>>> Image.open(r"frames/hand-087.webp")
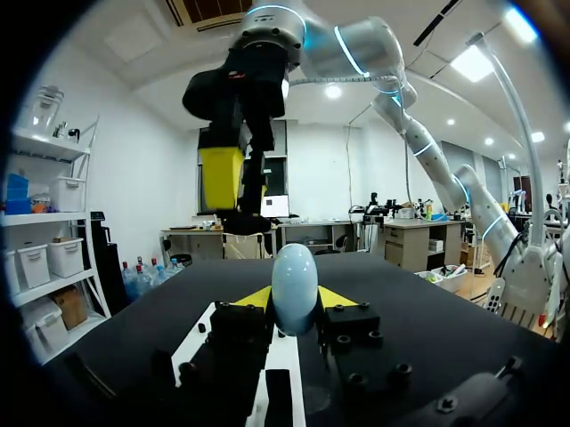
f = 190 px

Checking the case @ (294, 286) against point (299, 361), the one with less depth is the case @ (294, 286).
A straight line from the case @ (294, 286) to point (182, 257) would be 2.5 metres long.
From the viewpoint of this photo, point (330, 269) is 0.5 metres away.
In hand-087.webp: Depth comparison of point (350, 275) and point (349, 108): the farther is point (349, 108).
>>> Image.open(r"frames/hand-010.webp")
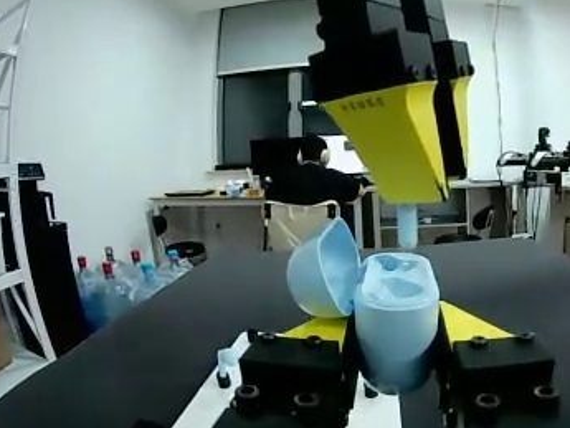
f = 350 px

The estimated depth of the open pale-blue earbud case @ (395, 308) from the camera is 0.1 metres.
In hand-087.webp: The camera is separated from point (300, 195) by 2.9 metres.
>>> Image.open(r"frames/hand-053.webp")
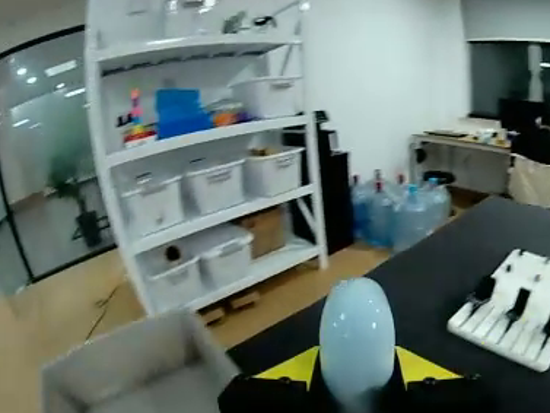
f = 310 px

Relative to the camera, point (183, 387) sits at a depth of 0.3 metres.
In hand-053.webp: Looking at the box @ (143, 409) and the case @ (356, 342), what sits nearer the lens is the case.
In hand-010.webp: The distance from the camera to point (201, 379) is 0.3 metres.
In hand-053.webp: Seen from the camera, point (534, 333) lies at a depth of 0.3 metres.
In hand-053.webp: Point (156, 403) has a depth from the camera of 0.3 metres.
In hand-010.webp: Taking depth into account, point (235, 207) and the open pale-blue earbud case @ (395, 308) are 2.9 metres apart.
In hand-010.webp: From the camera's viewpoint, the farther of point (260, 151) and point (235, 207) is point (235, 207).
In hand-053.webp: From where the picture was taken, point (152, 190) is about 1.4 metres away.
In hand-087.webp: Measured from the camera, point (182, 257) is 2.0 metres away.
